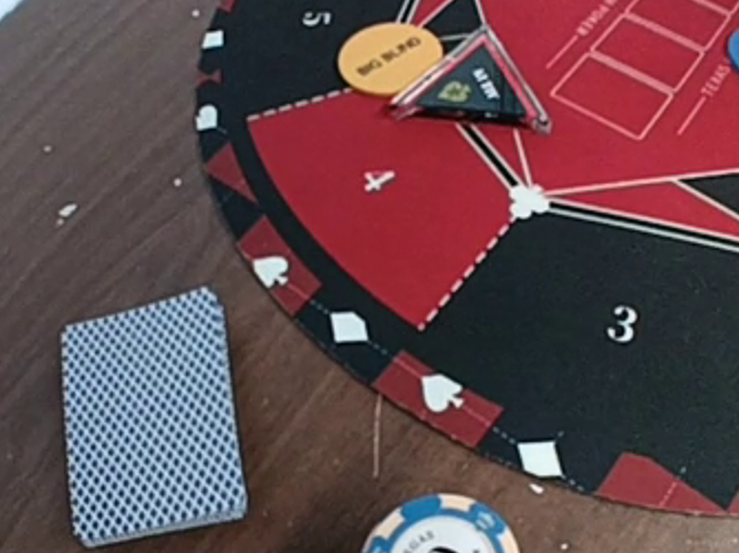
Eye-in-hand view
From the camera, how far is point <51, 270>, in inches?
Maybe 12.2 in.
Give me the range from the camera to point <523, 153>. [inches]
Maybe 12.0 in.
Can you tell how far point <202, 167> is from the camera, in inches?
Maybe 12.9 in.
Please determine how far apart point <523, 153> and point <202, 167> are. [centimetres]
I get 14.0 cm.
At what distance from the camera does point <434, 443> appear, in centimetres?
It's roughly 24.8 cm from the lens.
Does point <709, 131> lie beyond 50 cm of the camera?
no
